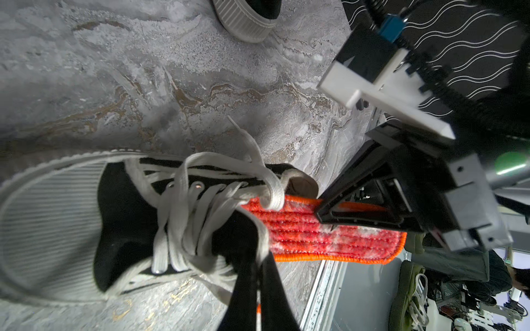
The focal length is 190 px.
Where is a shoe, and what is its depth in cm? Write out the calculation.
Location: (247, 17)
Endpoints: (220, 21), (276, 21)
Size in pixels = 276 - 220 = 56 px
True size ≈ 6.2 cm
Depth = focal length * true size / size in pixels = 190 * 6.2 / 56 = 21.0 cm
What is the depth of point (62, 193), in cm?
12.3
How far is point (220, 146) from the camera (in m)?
0.211
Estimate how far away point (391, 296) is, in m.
0.553
